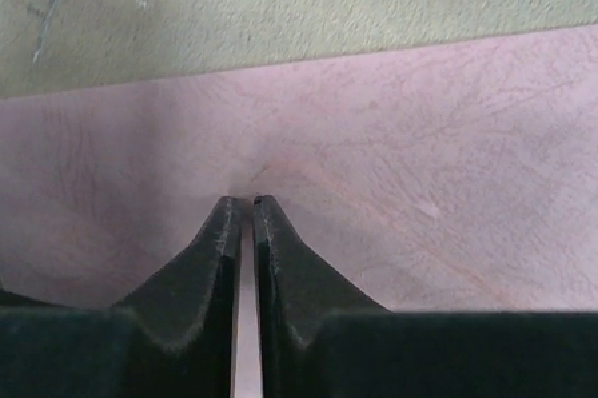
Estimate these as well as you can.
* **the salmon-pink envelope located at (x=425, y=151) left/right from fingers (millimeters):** right: 46
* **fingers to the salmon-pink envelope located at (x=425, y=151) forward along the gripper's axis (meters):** 0.018
